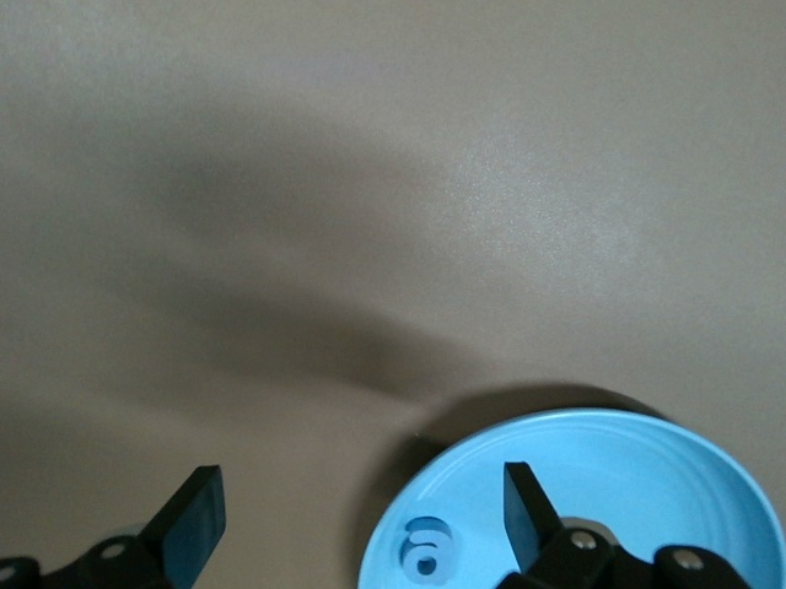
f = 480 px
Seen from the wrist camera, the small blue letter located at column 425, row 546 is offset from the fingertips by 0.026 meters right.
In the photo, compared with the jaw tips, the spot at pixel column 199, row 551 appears lower.
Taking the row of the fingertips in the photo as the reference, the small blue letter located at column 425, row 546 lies below it.
